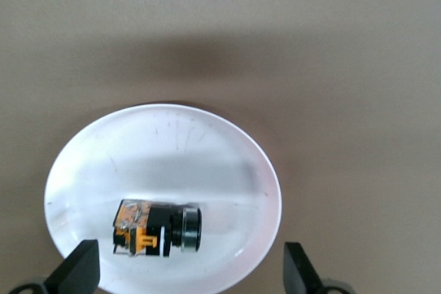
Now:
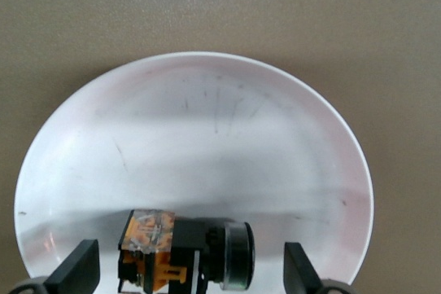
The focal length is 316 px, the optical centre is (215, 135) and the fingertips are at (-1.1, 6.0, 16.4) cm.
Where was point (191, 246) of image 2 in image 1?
[159, 224]
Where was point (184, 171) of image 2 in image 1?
[156, 174]
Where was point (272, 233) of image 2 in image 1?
[217, 213]
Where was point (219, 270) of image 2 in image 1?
[178, 239]
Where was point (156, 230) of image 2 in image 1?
[138, 213]
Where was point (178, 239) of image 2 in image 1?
[151, 220]
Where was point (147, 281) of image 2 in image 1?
[132, 246]
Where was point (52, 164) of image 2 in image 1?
[68, 171]
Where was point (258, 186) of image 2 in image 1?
[207, 184]
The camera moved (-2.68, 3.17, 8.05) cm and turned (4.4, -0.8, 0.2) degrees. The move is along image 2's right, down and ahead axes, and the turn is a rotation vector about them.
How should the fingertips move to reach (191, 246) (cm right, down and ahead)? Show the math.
Same point in image 1: (159, 224)
Lens distortion: small
With the camera's turn undone = (159, 224) rotated by (-4.4, 0.8, -0.2) degrees = (163, 251)
Disparity in x = 163 - 191 = -28 px
Pixels from centre = 163 - 215 = -52 px
Depth = (focal length * move right - pixels from centre * move ahead) / disparity = (316 * (-2.68) - (-52) * 8.05) / (-28) = (-846.88 - (-418.6)) / (-28) = -428.28 / (-28) = 15.3 cm
Right of the camera = (x - centre x) * depth / focal length = (191 - 215) * 15.3 / 316 = -1.2 cm
Down from the camera = (y - centre y) * depth / focal length = (246 - 135) * 15.3 / 316 = 5.4 cm
From the fingertips = (right, down, depth) - fingertips = (-1.2, 5.4, 15.3) - (-1.1, 6.0, 16.4) = (-0.1, -0.6, -1.1) cm
Is that point where the fingertips would close? yes
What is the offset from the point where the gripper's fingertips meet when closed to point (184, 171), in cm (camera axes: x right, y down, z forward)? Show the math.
Same point in image 1: (156, 174)
Lens distortion: small
With the camera's turn undone = (156, 174) rotated by (-4.4, 0.8, -0.2) degrees = (160, 199)
Disparity in y = 199 - 171 = 28 px
Pixels from centre = 199 - 135 = 64 px
Depth = (focal length * move down - pixels from centre * move ahead) / disparity = (316 * 3.17 - 64 * 8.05) / 28 = (1001.72 - 515.2) / 28 = 486.52 / 28 = 17.4 cm
Right of the camera = (x - centre x) * depth / focal length = (184 - 215) * 17.4 / 316 = -1.7 cm
Down from the camera = (y - centre y) * depth / focal length = (171 - 135) * 17.4 / 316 = 2.0 cm
From the fingertips = (right, down, depth) - fingertips = (-1.7, 2.0, 17.4) - (-1.1, 6.0, 16.4) = (-0.6, -4.0, 1.0) cm
Is that point where the fingertips would close? no
